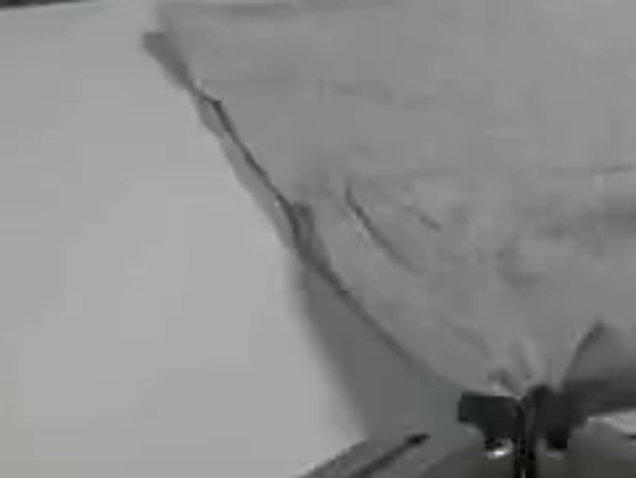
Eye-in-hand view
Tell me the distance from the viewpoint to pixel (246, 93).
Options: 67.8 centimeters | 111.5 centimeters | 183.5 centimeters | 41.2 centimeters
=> 41.2 centimeters
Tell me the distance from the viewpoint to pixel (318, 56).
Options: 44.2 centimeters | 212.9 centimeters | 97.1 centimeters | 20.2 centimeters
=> 44.2 centimeters
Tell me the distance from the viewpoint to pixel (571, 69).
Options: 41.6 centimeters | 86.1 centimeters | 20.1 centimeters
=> 41.6 centimeters
